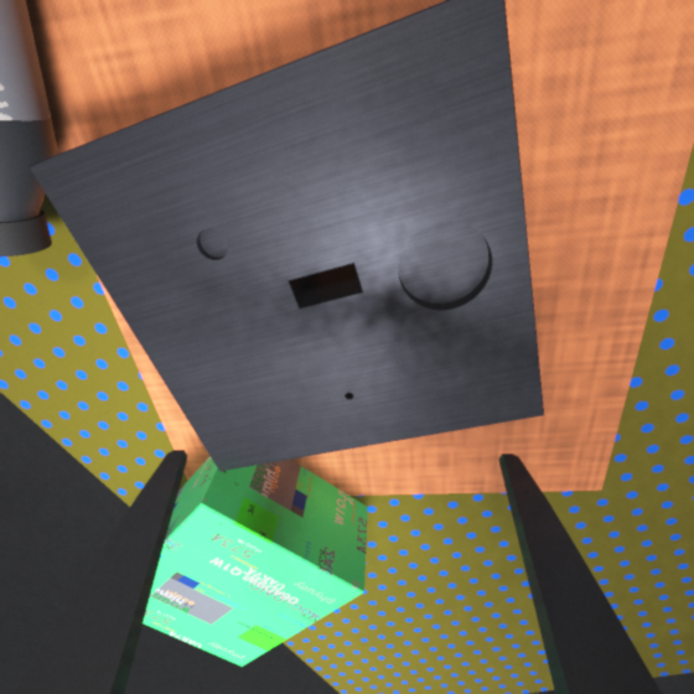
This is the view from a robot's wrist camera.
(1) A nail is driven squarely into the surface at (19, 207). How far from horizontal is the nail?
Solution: roughly 20°
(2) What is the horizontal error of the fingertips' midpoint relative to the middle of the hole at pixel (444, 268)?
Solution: roughly 5 cm
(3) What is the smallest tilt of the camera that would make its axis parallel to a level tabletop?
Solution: roughly 60°
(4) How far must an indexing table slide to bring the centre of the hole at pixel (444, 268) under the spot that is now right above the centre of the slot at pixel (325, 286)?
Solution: roughly 4 cm
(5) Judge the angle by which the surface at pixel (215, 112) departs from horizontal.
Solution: roughly 0°
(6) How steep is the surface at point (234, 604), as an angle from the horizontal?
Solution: roughly 0°
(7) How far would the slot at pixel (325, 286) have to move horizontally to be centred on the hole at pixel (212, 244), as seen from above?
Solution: roughly 4 cm
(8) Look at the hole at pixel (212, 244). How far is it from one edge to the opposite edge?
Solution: roughly 1 cm
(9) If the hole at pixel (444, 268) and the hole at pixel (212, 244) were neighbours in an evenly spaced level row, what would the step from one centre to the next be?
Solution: roughly 8 cm
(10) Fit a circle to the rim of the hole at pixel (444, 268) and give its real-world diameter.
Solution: roughly 3 cm
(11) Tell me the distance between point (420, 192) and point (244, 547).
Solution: roughly 19 cm
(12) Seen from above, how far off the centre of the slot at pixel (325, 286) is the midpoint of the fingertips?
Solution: roughly 3 cm
